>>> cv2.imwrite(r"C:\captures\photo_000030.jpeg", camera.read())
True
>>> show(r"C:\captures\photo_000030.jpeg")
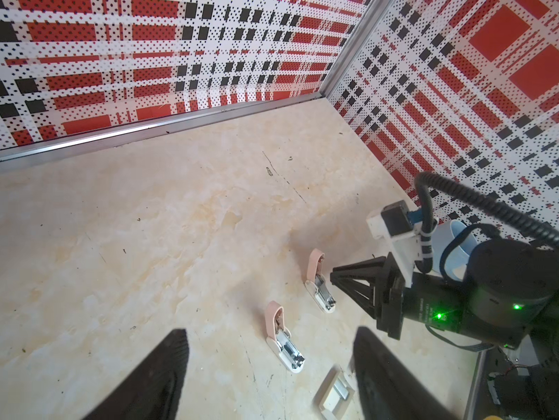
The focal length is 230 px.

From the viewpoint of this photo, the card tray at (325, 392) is 35.6 cm away.
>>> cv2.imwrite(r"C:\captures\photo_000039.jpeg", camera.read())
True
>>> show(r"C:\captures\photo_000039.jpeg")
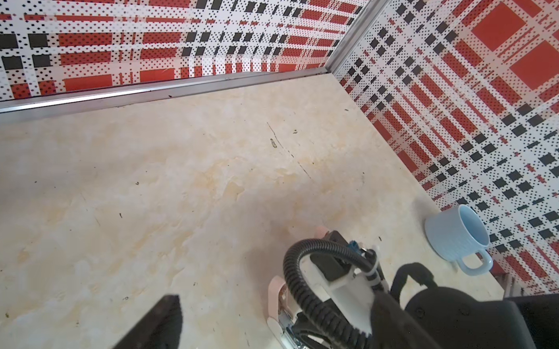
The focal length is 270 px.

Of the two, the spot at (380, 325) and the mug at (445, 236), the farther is the mug at (445, 236).
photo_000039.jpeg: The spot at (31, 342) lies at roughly 26.3 cm from the camera.
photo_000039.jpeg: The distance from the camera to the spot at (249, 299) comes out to 38.0 cm.
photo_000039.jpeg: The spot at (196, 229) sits 39.1 cm from the camera.
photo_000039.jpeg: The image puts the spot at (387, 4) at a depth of 72.2 cm.
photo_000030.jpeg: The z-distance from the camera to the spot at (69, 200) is 31.9 cm.
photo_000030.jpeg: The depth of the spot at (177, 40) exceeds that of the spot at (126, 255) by 6.6 cm.
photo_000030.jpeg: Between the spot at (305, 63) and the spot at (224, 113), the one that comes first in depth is the spot at (224, 113).
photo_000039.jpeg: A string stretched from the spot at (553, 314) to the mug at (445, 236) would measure 43.9 cm.
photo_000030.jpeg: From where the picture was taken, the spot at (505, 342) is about 25.0 cm away.
